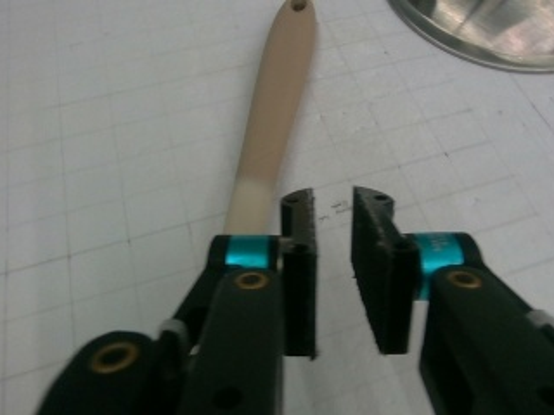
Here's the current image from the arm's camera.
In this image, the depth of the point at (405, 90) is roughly eighteen centimetres.
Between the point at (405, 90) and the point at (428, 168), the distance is five centimetres.
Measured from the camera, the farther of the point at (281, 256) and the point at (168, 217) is the point at (168, 217).
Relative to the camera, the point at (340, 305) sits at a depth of fourteen centimetres.
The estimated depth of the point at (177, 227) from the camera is sixteen centimetres.
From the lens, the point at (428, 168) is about sixteen centimetres away.
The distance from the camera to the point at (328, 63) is nineteen centimetres.
